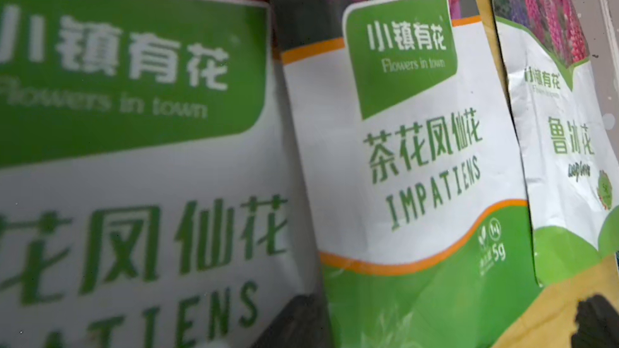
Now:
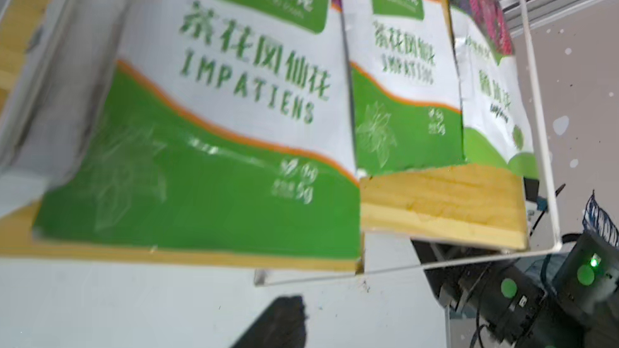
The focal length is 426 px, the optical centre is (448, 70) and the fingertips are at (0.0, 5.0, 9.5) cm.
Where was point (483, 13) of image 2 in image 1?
[544, 12]
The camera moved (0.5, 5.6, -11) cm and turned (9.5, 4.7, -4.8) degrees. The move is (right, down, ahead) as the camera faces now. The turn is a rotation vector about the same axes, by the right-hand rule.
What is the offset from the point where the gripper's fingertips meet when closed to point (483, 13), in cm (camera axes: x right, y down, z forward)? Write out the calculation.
Match in image 1: (544, 12)
Lens distortion: small
With the camera's turn undone = (544, 12) rotated by (-9.5, -4.7, 4.8) degrees = (509, 90)
Shift in y = 90 − 13 = 77 px
Pixels from centre = 90 − 70 = 20 px
Depth = (focal length × move down − pixels from centre × move ahead) / shift = (426 × 5.6 − 20 × (-11)) / 77 = (2385.6 − (-220)) / 77 = 2605.6 / 77 = 33.8 cm
Right of the camera ≈ 2.8 cm
Down from the camera ≈ -4.3 cm
Offset = (right, down, depth) − fingertips = (2.8, -4.3, 33.8) − (0.0, 5.0, 9.5) = (2.8, -9.3, 24.3) cm
Between the fingers? no
